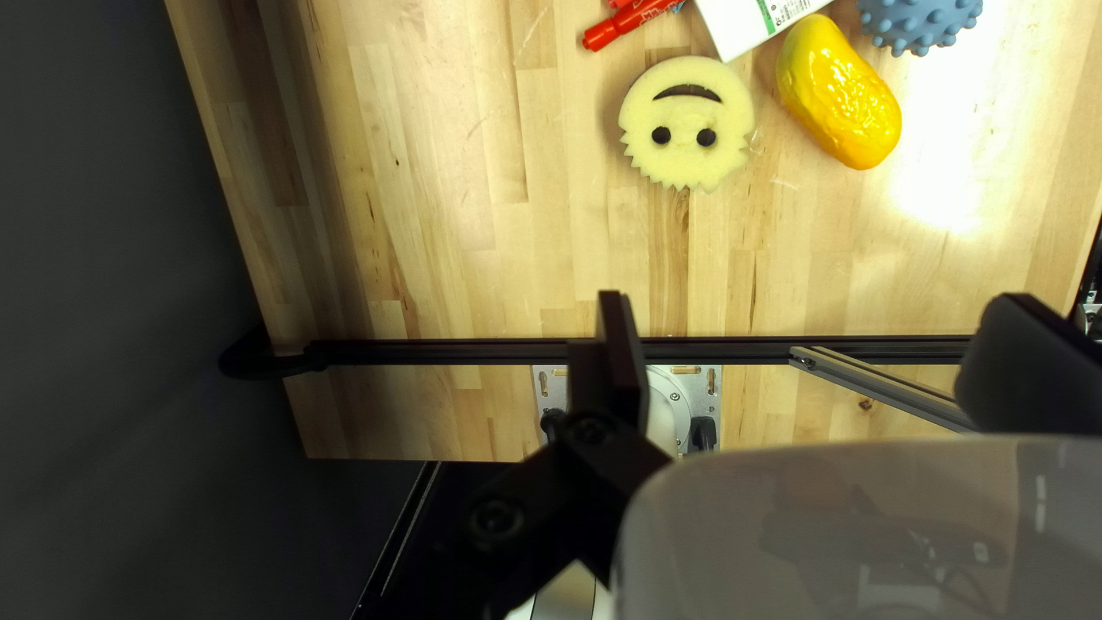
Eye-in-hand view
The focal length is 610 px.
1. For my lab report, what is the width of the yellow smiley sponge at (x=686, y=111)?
Roughly 97 millimeters
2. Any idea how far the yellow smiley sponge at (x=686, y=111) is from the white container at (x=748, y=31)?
Roughly 68 millimeters
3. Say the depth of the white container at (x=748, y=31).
Roughly 441 millimeters
